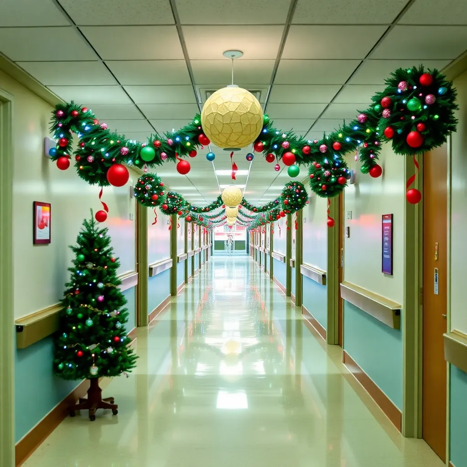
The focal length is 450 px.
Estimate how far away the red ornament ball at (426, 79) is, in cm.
251.8
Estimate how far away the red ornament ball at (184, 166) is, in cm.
354.1
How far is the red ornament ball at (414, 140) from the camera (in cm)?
252.3
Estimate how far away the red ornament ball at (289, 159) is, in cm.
348.0
